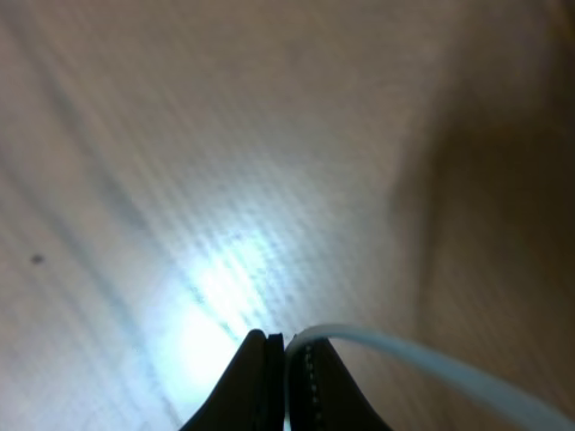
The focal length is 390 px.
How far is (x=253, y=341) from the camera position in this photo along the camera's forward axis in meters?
0.09

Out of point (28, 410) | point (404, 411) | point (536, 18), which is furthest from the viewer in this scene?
point (28, 410)

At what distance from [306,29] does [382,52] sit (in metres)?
0.03

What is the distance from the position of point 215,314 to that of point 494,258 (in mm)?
134

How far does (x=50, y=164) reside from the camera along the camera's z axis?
0.20 m

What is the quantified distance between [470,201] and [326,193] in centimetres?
6.1

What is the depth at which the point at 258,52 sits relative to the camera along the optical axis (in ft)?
0.56

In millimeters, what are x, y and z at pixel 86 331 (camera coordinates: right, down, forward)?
(-113, 65, 217)

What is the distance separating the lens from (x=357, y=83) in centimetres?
16.6

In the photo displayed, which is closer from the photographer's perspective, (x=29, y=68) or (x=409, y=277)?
(x=409, y=277)

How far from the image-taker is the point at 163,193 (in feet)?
0.63

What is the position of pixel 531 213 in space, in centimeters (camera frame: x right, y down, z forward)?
(10.1, -0.1, 16.0)

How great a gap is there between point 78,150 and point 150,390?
13.6 centimetres

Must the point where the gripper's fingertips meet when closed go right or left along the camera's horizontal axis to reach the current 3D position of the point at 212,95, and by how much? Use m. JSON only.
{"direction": "left", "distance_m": 0.034}

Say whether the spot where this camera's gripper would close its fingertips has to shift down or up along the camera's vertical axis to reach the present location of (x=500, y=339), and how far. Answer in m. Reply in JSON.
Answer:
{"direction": "down", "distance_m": 0.021}

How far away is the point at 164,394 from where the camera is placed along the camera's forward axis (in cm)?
21.4

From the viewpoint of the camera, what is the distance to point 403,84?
6.38 inches

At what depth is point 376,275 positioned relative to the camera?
7.01 inches

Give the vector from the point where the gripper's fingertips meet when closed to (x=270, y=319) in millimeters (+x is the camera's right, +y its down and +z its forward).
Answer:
(-8, 17, 97)

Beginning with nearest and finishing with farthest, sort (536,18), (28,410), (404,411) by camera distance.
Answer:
(536,18)
(404,411)
(28,410)

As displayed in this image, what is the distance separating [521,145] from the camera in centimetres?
15.7

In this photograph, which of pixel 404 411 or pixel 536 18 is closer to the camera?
pixel 536 18

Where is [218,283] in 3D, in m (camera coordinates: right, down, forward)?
(-0.035, 0.034, 0.195)

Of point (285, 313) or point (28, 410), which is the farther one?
point (28, 410)

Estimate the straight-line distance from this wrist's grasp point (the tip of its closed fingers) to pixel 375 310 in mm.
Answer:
96

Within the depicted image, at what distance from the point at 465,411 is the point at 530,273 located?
72mm

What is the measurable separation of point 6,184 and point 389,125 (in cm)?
20.4
